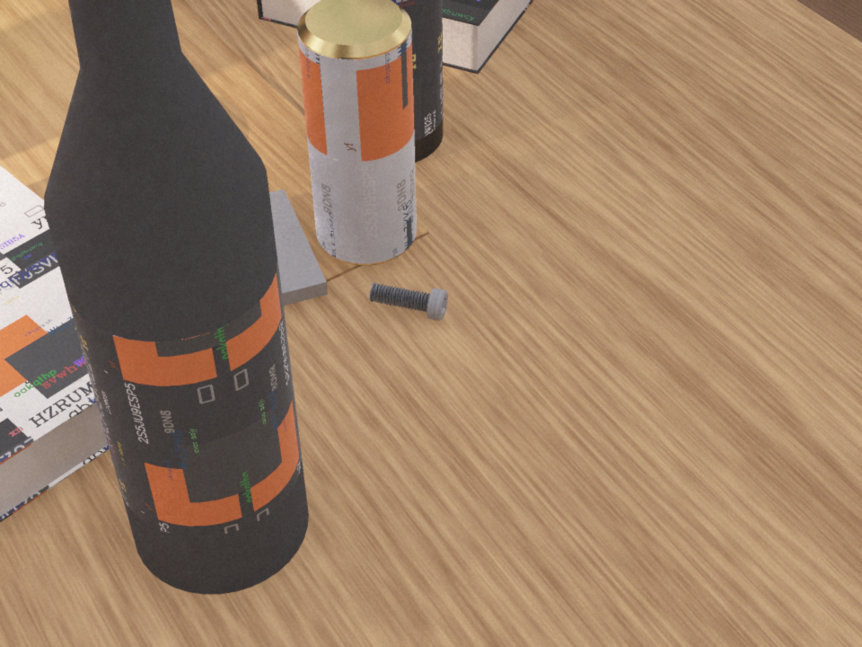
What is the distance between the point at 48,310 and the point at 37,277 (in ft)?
0.083

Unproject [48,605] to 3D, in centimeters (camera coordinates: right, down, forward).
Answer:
(-15.9, 11.7, 57.1)

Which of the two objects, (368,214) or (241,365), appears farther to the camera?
(368,214)

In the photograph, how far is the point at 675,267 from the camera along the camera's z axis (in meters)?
0.714

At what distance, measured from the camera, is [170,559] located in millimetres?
562

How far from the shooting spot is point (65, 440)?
23.88 inches

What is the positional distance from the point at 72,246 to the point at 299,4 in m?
0.455

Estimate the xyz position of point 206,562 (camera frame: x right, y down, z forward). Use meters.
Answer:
(-0.091, 0.097, 0.559)

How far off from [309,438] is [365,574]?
0.264ft

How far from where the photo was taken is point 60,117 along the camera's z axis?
31.93 inches

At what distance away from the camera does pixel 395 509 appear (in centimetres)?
60.4

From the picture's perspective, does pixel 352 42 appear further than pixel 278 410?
Yes

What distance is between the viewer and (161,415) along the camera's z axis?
49.6 cm

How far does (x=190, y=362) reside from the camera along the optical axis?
47.8cm

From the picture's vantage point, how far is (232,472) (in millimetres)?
524

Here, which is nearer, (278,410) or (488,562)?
(278,410)

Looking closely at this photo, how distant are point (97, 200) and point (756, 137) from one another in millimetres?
465
